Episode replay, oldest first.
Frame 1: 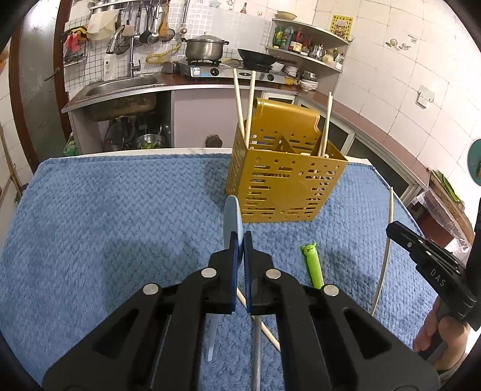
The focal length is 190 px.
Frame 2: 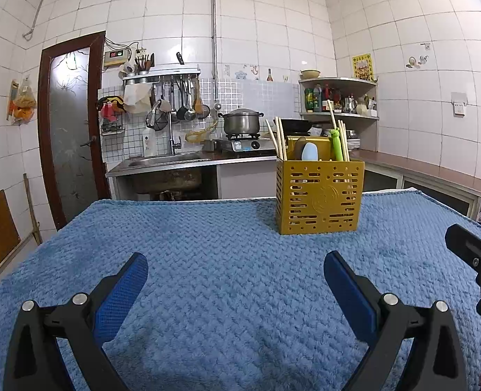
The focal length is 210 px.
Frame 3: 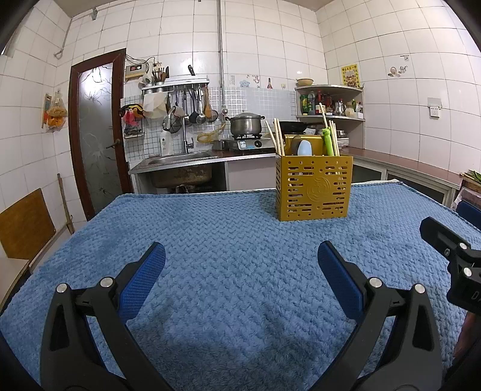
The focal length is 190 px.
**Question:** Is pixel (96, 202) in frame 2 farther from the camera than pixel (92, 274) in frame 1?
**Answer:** Yes.

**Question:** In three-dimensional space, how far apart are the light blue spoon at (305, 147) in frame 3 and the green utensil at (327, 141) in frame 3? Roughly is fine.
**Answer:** 56 mm.

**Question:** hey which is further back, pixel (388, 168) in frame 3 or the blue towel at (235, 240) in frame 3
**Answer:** Pixel (388, 168) in frame 3.

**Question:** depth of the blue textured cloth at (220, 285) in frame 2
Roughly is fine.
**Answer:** 247 mm.

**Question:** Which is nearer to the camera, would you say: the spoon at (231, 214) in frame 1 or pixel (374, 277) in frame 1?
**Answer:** The spoon at (231, 214) in frame 1.

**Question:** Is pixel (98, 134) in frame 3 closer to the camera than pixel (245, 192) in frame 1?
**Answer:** No.

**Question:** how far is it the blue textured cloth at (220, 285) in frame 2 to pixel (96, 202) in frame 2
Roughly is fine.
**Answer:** 466 mm.

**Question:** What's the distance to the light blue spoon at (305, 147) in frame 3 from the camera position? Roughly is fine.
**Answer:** 370 mm.

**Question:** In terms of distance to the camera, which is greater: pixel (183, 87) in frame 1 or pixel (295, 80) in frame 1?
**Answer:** Pixel (295, 80) in frame 1.

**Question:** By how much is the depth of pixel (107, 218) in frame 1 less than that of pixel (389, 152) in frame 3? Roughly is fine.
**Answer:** 1054 mm.

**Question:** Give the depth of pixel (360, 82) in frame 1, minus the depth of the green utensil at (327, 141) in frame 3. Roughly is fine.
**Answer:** 808 mm.

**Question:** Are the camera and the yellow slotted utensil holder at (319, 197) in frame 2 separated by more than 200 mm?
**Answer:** Yes.

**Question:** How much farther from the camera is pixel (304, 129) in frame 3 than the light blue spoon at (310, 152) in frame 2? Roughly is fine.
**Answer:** 1060 mm.

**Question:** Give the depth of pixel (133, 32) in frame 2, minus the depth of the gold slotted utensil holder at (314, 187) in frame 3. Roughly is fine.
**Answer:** 845 mm.

